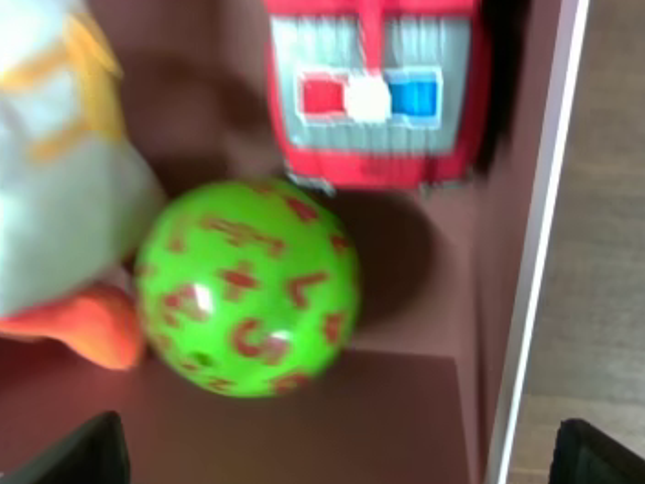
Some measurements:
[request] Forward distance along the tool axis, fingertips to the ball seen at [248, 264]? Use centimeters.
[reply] Around 6.0 centimeters forward.
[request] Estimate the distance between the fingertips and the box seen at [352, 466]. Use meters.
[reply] 0.078 meters in a straight line.
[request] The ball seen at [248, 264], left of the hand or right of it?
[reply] Left.
